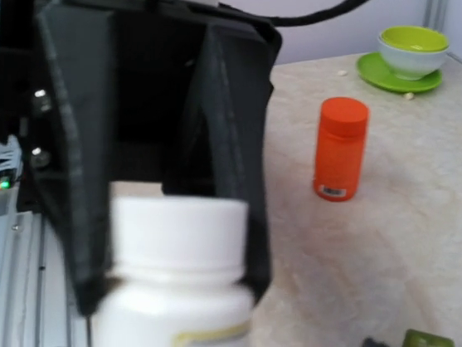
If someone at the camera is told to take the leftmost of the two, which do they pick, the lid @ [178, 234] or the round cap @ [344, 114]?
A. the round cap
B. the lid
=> B
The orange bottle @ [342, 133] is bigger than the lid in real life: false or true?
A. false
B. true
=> B
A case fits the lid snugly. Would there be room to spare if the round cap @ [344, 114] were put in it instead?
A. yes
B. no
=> B
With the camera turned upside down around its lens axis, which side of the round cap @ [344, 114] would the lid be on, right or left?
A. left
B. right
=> B
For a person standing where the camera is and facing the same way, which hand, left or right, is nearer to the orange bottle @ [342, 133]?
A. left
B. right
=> B
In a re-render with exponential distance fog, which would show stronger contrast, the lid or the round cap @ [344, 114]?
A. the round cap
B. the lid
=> B
